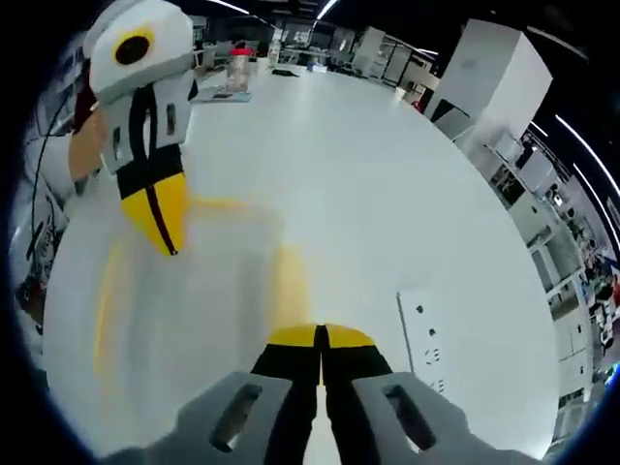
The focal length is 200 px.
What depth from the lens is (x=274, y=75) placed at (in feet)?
2.56

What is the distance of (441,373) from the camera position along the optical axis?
175mm

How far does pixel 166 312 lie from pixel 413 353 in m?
0.27

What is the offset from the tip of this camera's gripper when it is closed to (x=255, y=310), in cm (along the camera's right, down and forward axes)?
(-7.6, 1.7, 5.7)

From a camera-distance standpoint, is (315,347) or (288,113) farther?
(288,113)

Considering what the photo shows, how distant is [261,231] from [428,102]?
3.54 metres

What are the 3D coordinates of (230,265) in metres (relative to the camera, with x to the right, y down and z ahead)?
(-0.098, 0.032, 0.204)

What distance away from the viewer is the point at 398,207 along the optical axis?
328 mm

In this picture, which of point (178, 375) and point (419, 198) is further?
point (419, 198)

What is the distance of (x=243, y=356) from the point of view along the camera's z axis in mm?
155

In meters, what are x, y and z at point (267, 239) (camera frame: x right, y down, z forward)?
(-0.062, 0.004, 0.235)

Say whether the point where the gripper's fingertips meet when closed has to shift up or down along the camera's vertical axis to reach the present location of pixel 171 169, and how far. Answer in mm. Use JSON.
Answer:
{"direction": "up", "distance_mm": 98}

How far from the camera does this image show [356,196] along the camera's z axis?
0.32m

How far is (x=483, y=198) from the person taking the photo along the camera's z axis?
493 mm

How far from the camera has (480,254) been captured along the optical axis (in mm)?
320

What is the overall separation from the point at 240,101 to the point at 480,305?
74.2cm

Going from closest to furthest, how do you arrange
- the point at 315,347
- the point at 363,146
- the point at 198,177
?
the point at 315,347 → the point at 198,177 → the point at 363,146

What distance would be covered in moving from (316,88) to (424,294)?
2.828 ft

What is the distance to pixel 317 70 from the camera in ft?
3.37

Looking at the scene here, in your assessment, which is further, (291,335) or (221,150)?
(221,150)

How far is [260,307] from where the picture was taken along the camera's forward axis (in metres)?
0.19

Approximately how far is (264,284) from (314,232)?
90 millimetres

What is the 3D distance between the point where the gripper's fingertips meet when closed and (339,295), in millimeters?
88

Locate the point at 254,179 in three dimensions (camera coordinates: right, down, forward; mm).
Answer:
(-100, -85, 288)

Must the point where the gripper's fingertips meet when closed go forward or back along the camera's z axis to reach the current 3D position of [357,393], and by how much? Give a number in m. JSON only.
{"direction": "back", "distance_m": 0.079}

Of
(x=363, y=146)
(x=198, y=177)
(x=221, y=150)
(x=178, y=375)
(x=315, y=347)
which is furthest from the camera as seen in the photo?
(x=363, y=146)
